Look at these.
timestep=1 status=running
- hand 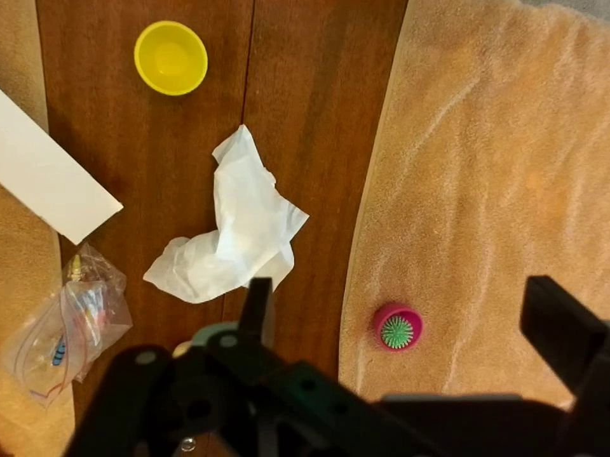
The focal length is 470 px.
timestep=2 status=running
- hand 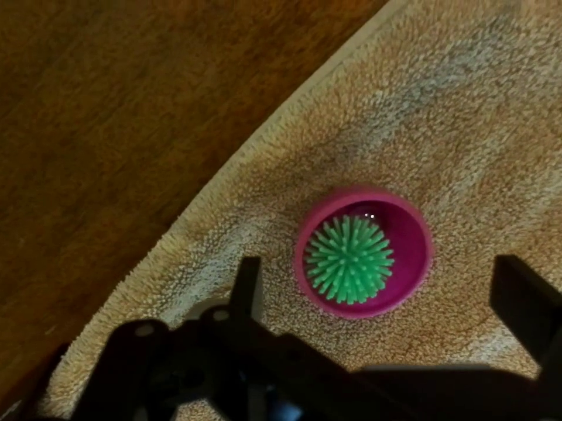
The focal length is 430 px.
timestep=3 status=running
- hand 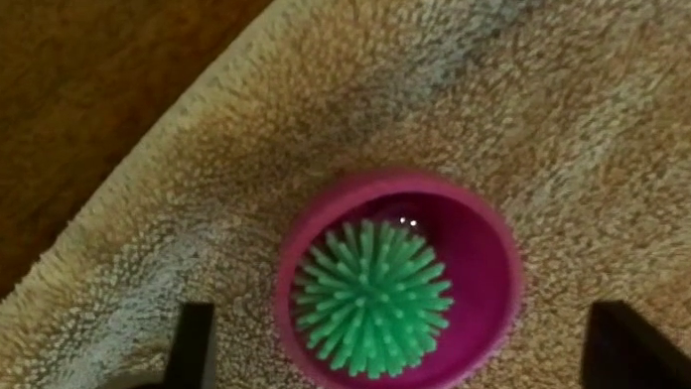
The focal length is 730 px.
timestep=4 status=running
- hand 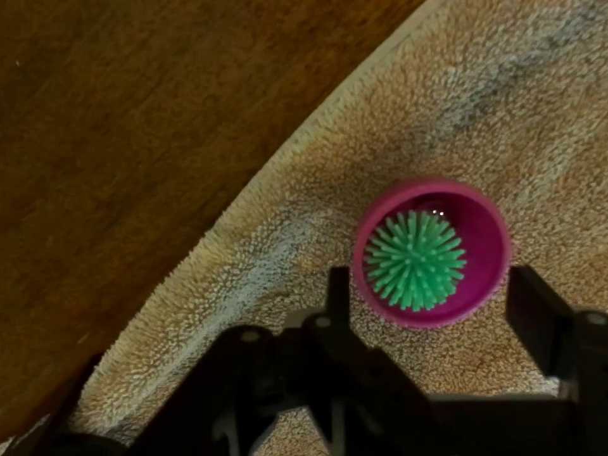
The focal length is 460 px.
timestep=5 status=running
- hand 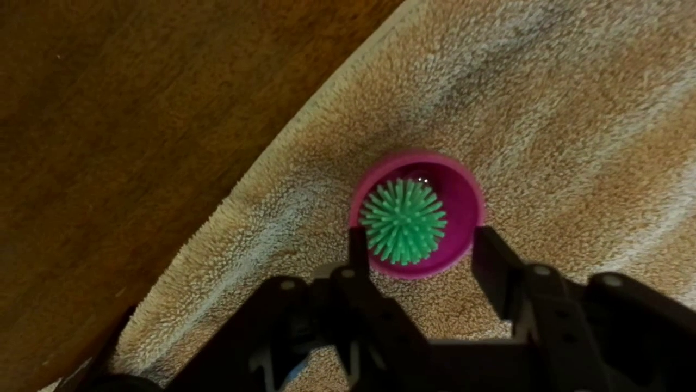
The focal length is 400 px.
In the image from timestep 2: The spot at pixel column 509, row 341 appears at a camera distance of 241 mm.
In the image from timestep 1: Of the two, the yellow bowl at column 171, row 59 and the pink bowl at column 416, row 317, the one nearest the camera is the yellow bowl.
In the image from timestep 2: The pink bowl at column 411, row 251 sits 183 mm from the camera.
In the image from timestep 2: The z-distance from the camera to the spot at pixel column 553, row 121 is 194 mm.
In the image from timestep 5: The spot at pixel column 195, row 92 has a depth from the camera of 179 mm.
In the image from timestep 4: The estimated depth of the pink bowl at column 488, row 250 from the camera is 170 mm.
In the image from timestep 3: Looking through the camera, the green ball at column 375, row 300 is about 167 mm away.
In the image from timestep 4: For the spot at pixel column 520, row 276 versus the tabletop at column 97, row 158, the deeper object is the tabletop at column 97, row 158.
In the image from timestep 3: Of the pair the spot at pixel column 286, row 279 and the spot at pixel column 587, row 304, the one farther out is the spot at pixel column 587, row 304.
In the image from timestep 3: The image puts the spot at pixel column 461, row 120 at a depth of 195 mm.
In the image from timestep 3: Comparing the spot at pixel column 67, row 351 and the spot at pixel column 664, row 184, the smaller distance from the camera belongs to the spot at pixel column 67, row 351.
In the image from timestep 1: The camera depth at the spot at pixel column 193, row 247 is 452 mm.
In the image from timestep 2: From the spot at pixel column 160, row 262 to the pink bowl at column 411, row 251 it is 111 mm.
